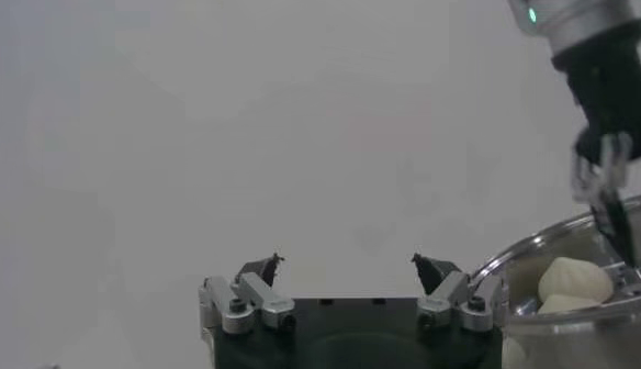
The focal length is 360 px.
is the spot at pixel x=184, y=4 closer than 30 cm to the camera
No

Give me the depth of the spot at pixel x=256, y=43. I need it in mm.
683 mm

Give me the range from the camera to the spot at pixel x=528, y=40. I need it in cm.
67.4 cm

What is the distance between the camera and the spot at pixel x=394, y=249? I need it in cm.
65.5 cm

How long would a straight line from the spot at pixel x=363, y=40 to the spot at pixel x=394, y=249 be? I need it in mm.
398 mm

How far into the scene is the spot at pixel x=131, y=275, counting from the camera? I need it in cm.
65.2 cm

